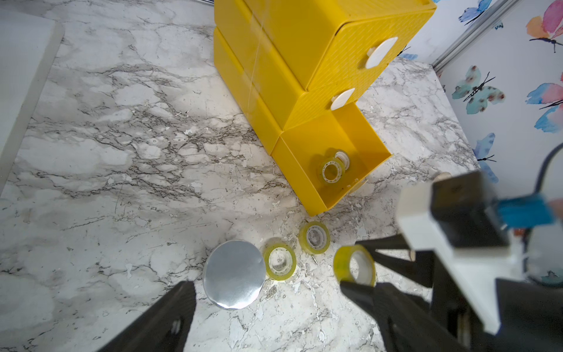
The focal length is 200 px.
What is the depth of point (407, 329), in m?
0.070
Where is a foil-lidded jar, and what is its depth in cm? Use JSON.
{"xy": [233, 274], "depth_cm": 19.7}
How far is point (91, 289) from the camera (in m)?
0.221
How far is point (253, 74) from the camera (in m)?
0.277
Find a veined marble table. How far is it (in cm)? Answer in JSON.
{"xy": [122, 152], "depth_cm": 27.7}
